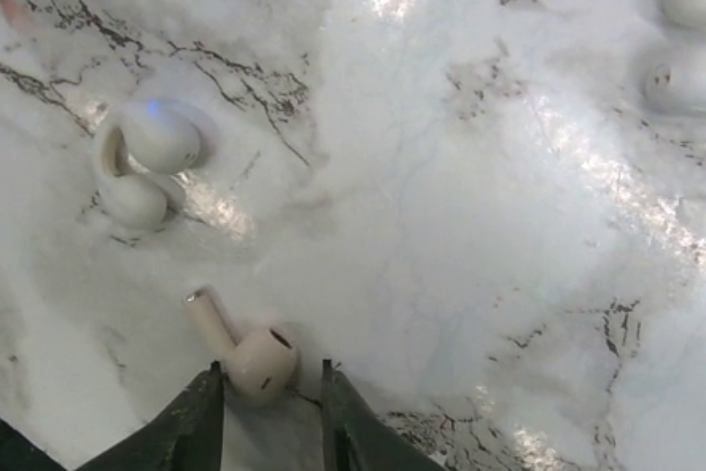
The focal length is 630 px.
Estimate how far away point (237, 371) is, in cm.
14.9
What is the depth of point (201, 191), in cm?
14.4
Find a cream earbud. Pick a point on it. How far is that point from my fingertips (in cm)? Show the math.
Where the fingertips would meet: at (271, 388), depth ≈ 14.9 cm
Cream earbud: at (258, 365), depth ≈ 14.7 cm
Forward = object depth - fingertip depth = 14.7 - 14.9 = -0.2 cm
Right of the fingertips ≈ -0.3 cm
Down from the fingertips ≈ -0.6 cm
Distance = √(forward² + right² + down²) = √((-0.2)² + (-0.3)² + (-0.6)²) = 0.7 cm
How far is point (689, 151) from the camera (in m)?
0.127
